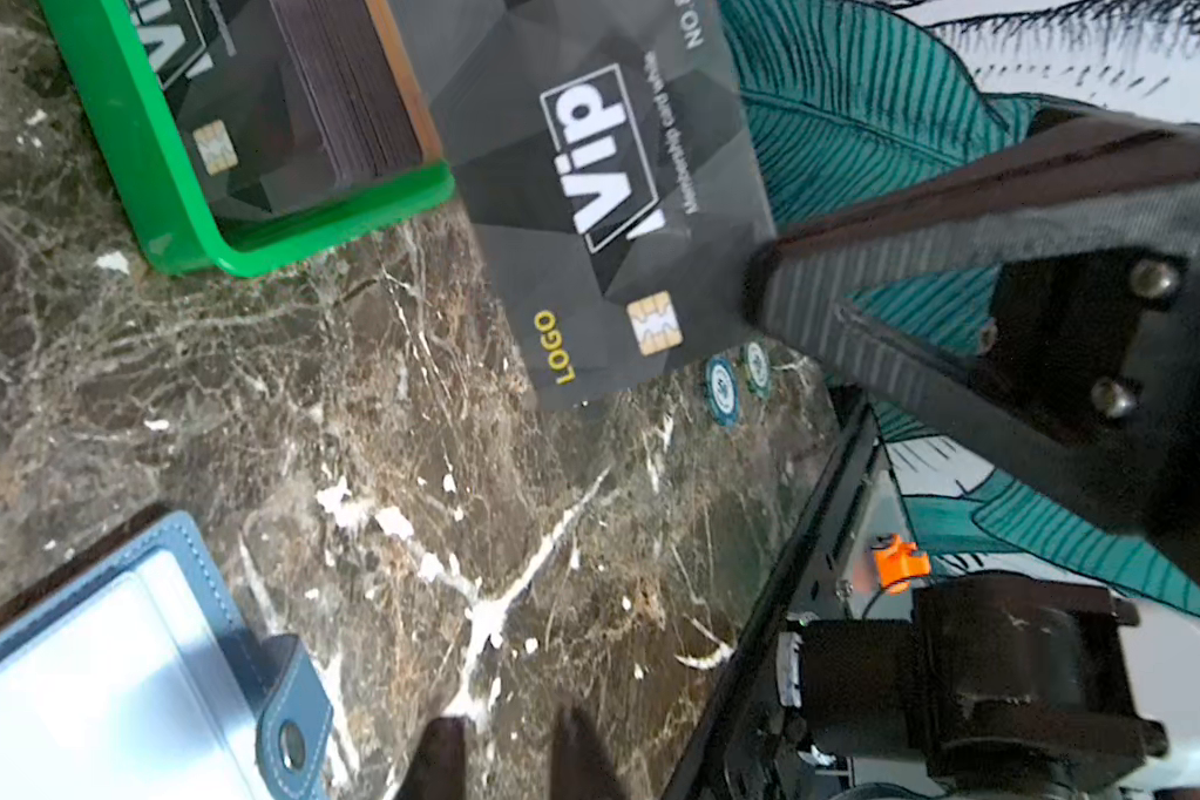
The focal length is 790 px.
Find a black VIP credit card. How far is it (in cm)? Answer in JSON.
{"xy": [560, 20], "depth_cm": 14.1}
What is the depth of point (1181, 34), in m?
0.50
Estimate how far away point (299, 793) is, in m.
0.17
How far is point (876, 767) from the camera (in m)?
0.43
